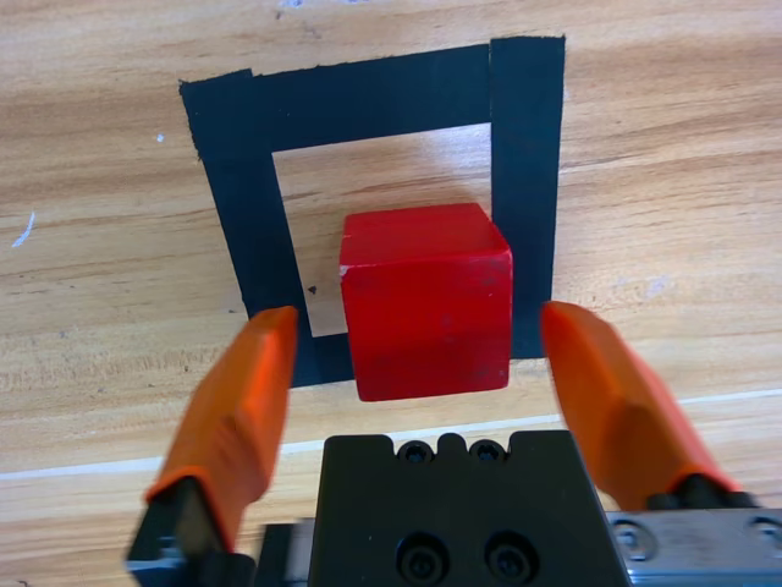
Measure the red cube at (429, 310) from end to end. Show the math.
Physical size ≈ 5.3 cm
Opposite edges: (420, 208), (437, 394)
Size in pixels = √((437 - 420)² + (394 - 208)²) = 187 px
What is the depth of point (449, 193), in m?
0.143
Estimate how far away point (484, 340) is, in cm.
11.9
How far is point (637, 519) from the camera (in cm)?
7.0
